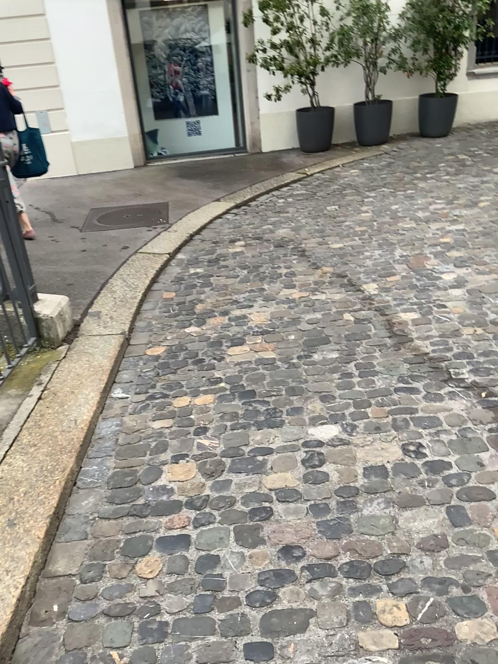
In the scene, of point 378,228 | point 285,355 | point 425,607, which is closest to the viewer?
point 425,607

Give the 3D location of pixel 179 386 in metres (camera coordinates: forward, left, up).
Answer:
(2.80, 0.35, -0.31)

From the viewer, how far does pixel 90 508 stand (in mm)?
2076

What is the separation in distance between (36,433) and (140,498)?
2.12ft

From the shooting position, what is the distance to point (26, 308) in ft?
9.86

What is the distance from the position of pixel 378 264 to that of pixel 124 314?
1822 mm

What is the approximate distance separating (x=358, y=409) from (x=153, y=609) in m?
1.20

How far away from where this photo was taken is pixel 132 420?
2.58m

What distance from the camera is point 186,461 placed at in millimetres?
2271

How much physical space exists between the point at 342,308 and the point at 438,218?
1.86m

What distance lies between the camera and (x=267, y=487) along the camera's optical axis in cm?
209

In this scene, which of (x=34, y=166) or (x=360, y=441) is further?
(x=34, y=166)

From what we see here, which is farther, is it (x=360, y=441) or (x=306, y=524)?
(x=360, y=441)

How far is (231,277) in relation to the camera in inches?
161

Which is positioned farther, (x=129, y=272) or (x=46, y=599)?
(x=129, y=272)

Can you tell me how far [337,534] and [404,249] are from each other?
282 cm

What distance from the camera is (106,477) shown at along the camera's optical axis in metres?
2.23

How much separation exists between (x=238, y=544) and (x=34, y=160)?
233cm

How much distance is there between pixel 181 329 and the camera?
338cm

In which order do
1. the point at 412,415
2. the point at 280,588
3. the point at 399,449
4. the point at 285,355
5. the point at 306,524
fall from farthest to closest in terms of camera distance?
1. the point at 285,355
2. the point at 412,415
3. the point at 399,449
4. the point at 306,524
5. the point at 280,588

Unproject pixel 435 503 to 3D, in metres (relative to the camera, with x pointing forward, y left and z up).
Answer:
(1.95, -0.66, -0.63)

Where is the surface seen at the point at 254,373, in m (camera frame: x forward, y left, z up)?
(2.83, -0.03, -0.25)

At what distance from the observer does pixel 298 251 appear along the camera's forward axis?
14.6ft
